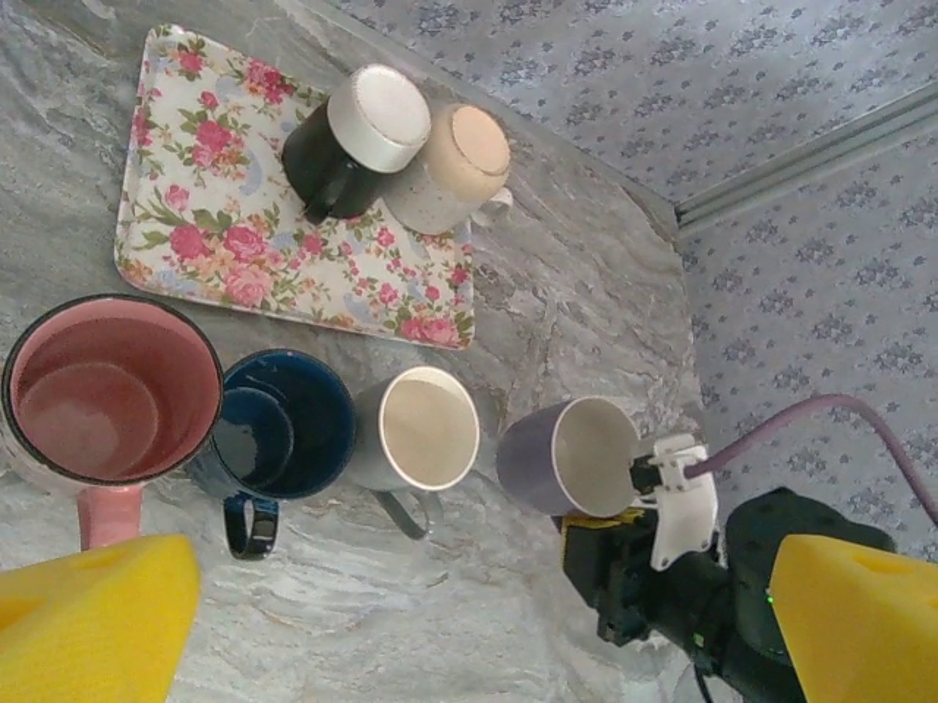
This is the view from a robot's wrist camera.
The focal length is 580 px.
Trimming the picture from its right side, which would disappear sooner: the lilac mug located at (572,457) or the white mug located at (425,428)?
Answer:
the lilac mug
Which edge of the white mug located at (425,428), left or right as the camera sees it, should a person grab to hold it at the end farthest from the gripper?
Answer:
left
